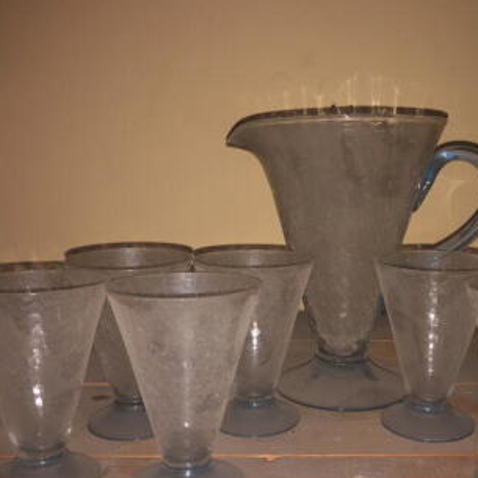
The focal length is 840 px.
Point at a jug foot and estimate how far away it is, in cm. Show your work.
Location: (342, 386)
Opposite edges: (279, 384), (403, 389)
Span in pixels = sqrt((403 - 279)**2 + (389 - 384)**2) = 124 px
True span ~ 9.0 cm
Distance = focal length * true span / span in pixels = 840 * 9.0 / 124 = 61.0 cm
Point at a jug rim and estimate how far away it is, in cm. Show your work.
Location: (342, 113)
Opposite edges: (232, 126), (447, 113)
Span in pixels = sqrt((447 - 232)**2 + (126 - 113)**2) = 215 px
True span ~ 14.1 cm
Distance = focal length * true span / span in pixels = 840 * 14.1 / 215 = 55.1 cm
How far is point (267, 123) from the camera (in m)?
0.569
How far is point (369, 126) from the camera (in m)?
0.549
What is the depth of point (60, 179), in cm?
81.1
